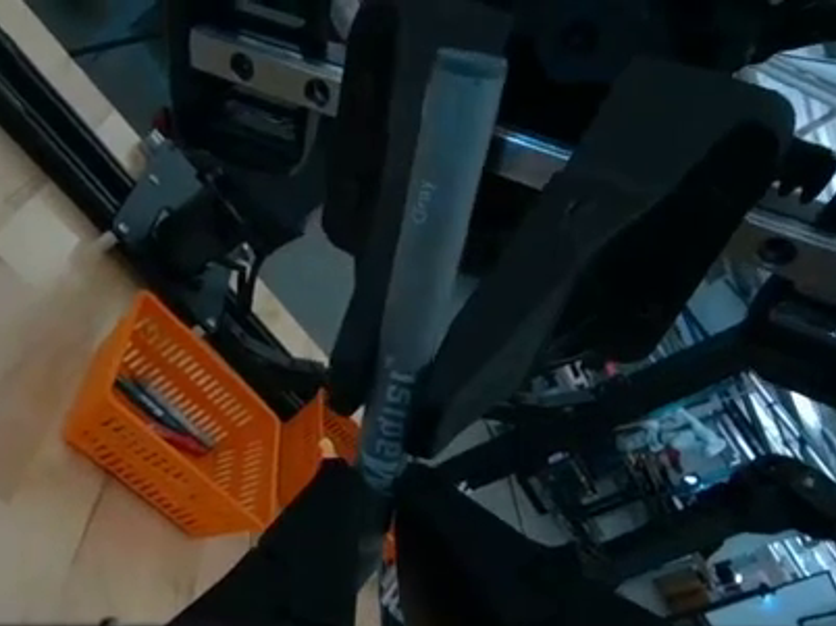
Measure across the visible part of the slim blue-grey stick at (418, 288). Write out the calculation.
Real size: about 5.8 cm
Endpoints: (373, 486), (473, 53)
Size in the image = sqrt((473 - 373)^2 + (486 - 53)^2) = 444 px
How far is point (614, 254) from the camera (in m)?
0.12
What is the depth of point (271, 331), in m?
0.74
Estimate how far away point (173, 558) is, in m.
0.45
